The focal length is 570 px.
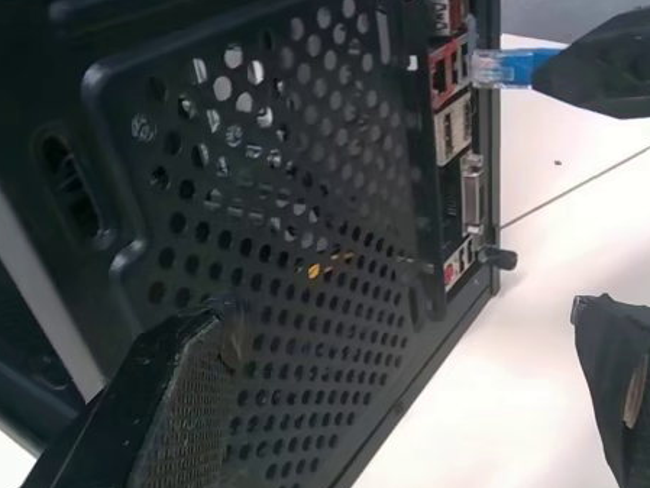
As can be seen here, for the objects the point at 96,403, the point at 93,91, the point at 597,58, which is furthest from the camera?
the point at 597,58

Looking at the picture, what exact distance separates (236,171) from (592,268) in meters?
0.226

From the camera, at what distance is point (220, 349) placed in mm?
99

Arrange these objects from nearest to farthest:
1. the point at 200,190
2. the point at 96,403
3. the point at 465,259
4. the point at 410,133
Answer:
the point at 96,403
the point at 200,190
the point at 410,133
the point at 465,259

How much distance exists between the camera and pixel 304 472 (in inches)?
7.07

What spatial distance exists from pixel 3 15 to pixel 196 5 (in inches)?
1.50

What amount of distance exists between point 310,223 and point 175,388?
0.092m

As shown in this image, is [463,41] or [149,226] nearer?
[149,226]

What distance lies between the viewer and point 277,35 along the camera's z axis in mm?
138

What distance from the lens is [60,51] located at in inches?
3.98

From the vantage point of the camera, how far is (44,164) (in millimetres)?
102

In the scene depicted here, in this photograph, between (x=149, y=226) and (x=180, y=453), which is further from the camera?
(x=149, y=226)

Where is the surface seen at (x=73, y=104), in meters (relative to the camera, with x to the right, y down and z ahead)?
(-0.044, -0.024, 0.104)

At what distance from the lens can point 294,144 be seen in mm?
150

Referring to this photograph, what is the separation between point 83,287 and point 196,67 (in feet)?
0.164

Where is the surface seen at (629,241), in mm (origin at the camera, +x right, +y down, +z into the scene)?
(167, -1, 304)

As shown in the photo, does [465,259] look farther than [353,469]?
Yes

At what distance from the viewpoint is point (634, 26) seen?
14.1cm

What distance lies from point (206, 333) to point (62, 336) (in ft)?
0.128

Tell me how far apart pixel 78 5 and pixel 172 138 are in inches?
1.14

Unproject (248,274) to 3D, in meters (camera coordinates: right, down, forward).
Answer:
(-0.019, 0.008, 0.144)

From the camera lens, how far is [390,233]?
195 mm

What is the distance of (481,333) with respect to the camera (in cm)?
26.6
